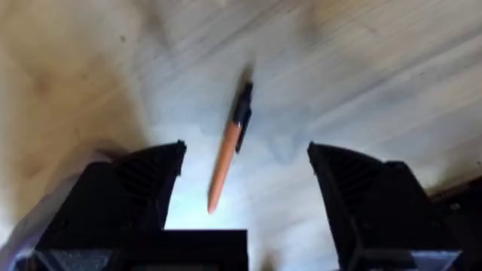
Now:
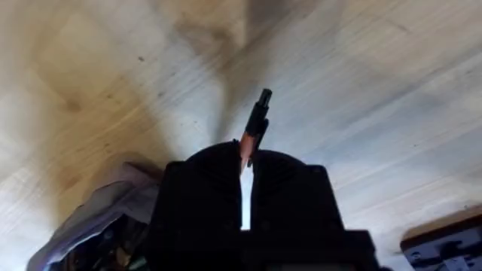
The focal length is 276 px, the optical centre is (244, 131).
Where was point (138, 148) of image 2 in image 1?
[112, 133]
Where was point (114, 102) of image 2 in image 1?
[89, 83]
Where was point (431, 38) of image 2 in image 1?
[396, 40]
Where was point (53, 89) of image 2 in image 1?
[20, 66]
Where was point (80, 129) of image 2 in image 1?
[48, 110]
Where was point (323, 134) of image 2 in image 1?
[297, 124]
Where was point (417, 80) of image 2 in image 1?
[382, 78]
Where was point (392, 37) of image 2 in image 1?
[363, 37]
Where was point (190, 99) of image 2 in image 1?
[171, 85]
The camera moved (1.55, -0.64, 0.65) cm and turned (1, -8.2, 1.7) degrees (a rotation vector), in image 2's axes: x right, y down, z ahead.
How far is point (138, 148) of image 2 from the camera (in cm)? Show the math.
Same point in image 1: (112, 133)
Lens distortion: small
With the camera's turn undone = (112, 133) rotated by (-1, 8.2, -1.7) degrees = (158, 141)
Shift in x = 158 − 138 = 20 px
Pixels from centre = 158 − 244 = -86 px
Depth = (focal length × move right − pixels from centre × move ahead) ÷ shift = (276 × 1.55 − (-86) × 0.65) ÷ 20 = (427.8 − (-55.9)) ÷ 20 = 483.7 ÷ 20 = 24.2 cm
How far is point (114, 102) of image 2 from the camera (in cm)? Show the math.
Same point in image 1: (89, 83)
Lens distortion: small
With the camera's turn undone = (89, 83) rotated by (-1, 8.2, -1.7) degrees = (137, 95)
Shift in x = 137 − 114 = 23 px
Pixels from centre = 137 − 244 = -107 px
Depth = (focal length × move right − pixels from centre × move ahead) ÷ shift = (276 × 1.55 − (-107) × 0.65) ÷ 23 = (427.8 − (-69.55)) ÷ 23 = 497.35 ÷ 23 = 21.6 cm
